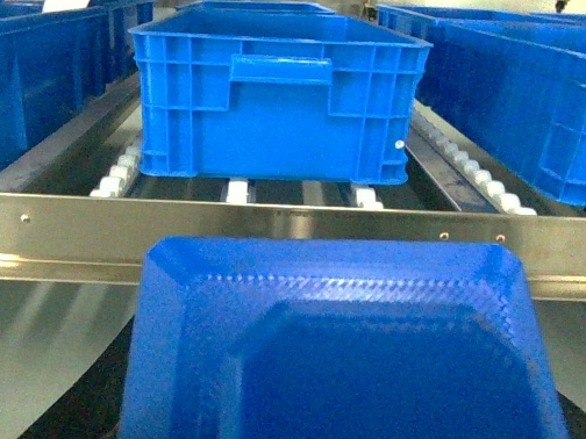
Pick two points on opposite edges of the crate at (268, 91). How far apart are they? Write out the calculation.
True span ≈ 28.9 cm
Endpoints: (141, 86), (414, 97)
Apparent span = √((414 - 141)² + (97 - 86)²) = 273 px
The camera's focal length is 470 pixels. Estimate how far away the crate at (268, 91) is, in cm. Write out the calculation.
Distance = focal length · true span / apparent span = 470 · 28.9 / 273 = 49.8 cm
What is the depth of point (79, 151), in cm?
59.4
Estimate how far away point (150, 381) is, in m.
0.07
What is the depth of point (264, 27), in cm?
86.3
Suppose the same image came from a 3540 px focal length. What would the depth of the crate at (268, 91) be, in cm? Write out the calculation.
Distance = focal length · true span / apparent span = 3540 · 28.9 / 273 = 374.7 cm
